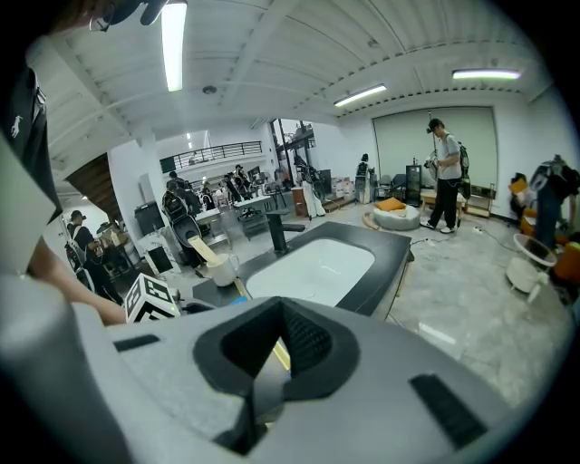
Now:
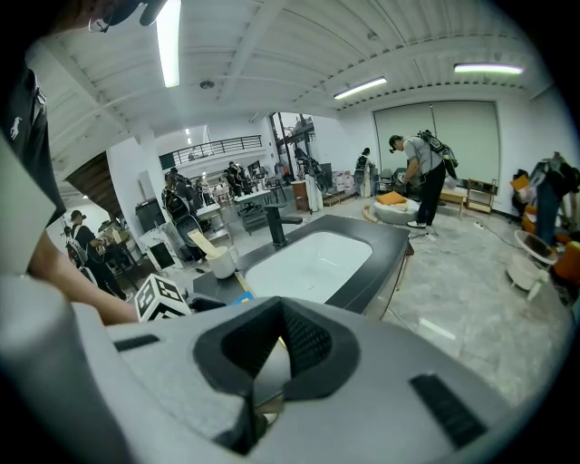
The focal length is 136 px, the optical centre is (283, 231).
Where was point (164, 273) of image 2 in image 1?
[162, 277]
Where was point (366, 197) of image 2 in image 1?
[365, 203]
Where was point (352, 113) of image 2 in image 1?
[351, 120]
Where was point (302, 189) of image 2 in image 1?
[301, 196]
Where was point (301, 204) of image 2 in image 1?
[300, 210]
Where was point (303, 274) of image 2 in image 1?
[304, 282]
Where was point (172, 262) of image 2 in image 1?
[170, 266]
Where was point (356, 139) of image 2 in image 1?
[356, 145]
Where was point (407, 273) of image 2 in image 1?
[407, 279]
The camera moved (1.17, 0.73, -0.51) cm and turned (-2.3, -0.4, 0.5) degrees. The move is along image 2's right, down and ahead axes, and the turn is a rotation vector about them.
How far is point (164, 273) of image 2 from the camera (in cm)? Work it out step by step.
Same point in image 1: (162, 277)
Lens distortion: too large to triangulate
Estimated depth ~ 187.5 cm
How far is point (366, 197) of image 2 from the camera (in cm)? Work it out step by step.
Same point in image 1: (365, 203)
Lens distortion: too large to triangulate
Estimated depth ~ 358.1 cm
